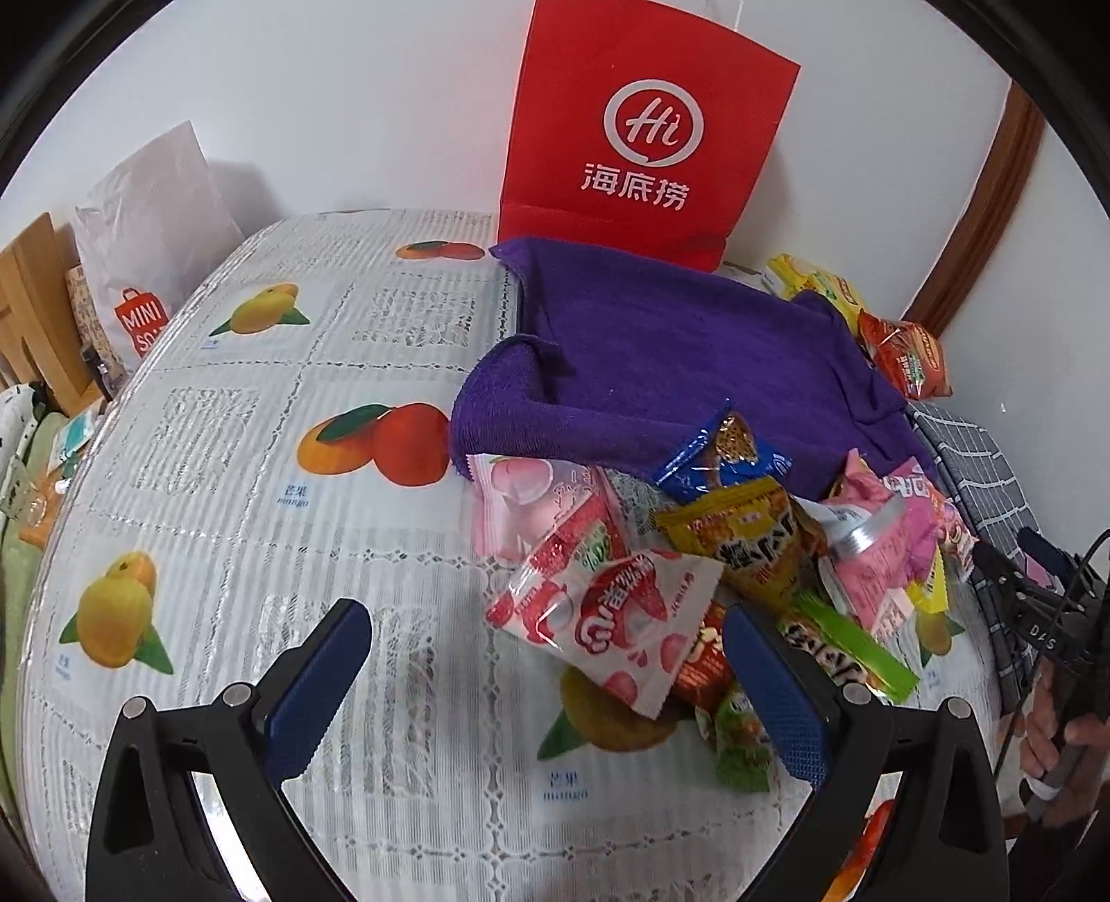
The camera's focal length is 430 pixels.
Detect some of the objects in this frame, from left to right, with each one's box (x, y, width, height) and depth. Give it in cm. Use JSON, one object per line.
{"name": "purple towel", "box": [450, 238, 486, 262], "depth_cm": 27.2}
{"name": "pink snack bag", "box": [468, 454, 142, 109], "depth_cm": 17.5}
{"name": "pink snack bag", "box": [486, 486, 237, 233], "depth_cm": 15.6}
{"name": "blue snack bag", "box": [652, 400, 140, 104], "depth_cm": 18.8}
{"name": "yellow snack bag", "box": [654, 477, 149, 138], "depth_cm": 15.9}
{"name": "red snack bag", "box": [672, 600, 63, 113], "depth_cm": 14.3}
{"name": "green snack bag", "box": [714, 683, 59, 109], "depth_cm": 12.3}
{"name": "yellow snack bag", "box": [761, 254, 105, 84], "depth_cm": 40.6}
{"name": "green snack bag", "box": [779, 590, 139, 114], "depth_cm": 13.0}

